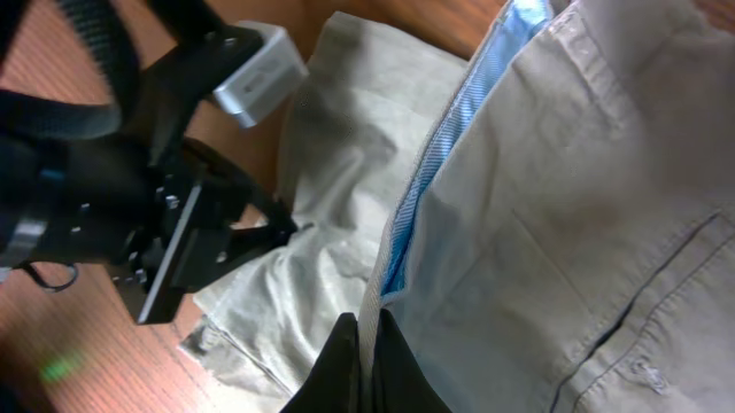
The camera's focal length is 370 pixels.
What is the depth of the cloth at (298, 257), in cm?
24.4
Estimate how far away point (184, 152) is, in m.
0.156
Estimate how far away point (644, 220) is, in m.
0.207
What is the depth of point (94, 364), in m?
0.281
